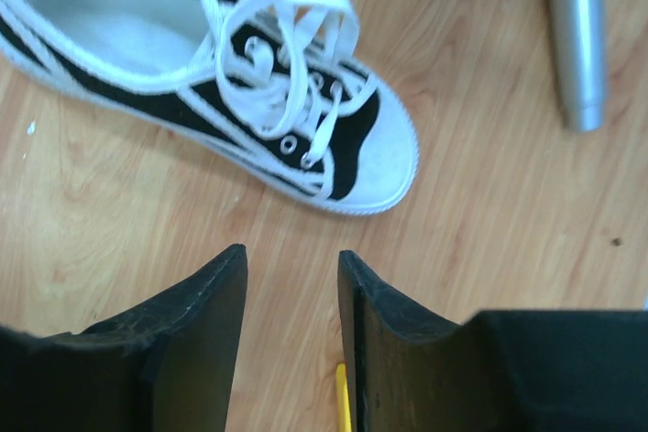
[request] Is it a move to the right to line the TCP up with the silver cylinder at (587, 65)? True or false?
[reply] true
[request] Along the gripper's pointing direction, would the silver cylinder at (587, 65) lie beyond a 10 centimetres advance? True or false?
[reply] true
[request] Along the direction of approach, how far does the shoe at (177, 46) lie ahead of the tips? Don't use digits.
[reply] eleven centimetres
